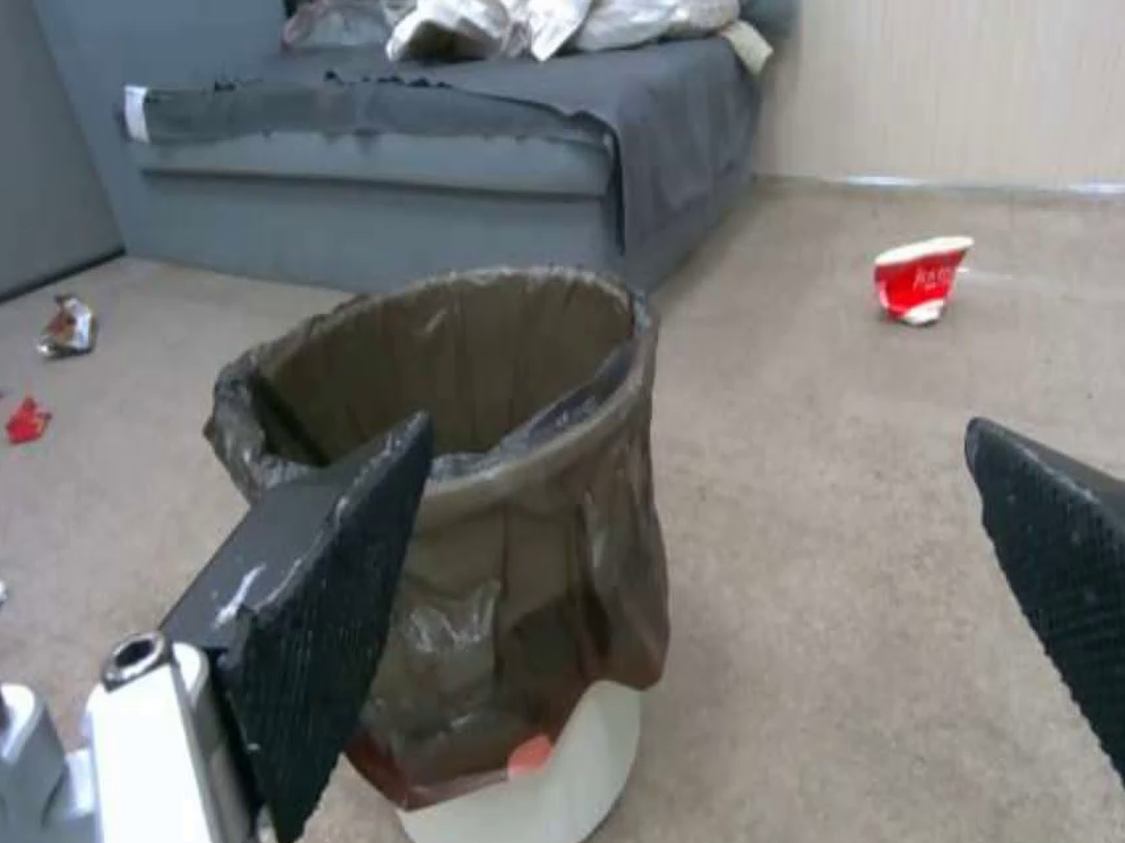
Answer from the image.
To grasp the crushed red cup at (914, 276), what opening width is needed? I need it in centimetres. Approx. 11.9 cm
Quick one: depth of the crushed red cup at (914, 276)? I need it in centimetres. Approx. 93.6 cm
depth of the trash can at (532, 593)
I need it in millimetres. Approx. 328 mm
